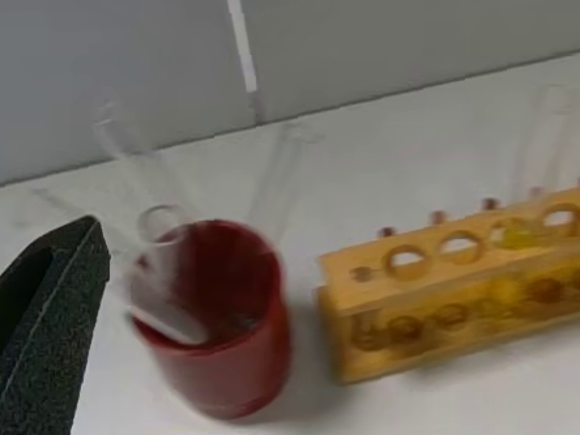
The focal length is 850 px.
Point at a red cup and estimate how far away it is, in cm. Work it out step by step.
Location: (227, 374)
Opposite edges: (182, 396), (268, 242)
Size in pixels = √((268 - 182)² + (396 - 242)²) = 176 px
Actual size ≈ 9.4 cm
Depth = focal length × actual size / size in pixels = 850 × 9.4 / 176 = 45.4 cm
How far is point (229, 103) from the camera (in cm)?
59.4
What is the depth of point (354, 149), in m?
0.599
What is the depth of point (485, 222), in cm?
44.6
